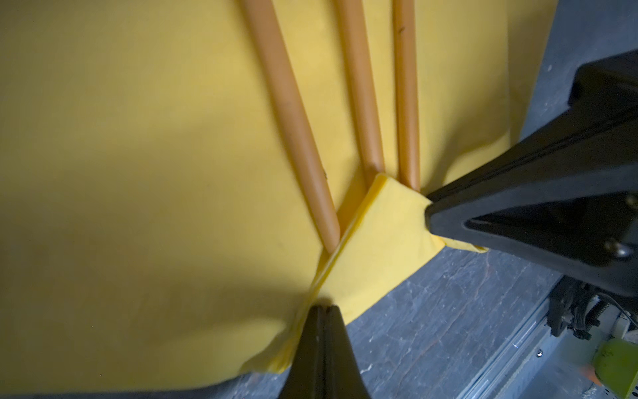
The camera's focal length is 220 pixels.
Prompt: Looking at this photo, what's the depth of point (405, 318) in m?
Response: 0.130 m

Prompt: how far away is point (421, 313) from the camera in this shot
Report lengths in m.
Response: 0.136 m

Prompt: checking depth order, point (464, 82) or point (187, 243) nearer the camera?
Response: point (187, 243)

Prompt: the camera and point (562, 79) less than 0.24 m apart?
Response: yes

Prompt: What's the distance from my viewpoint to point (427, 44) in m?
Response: 0.088 m

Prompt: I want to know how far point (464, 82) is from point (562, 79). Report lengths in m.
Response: 0.112 m

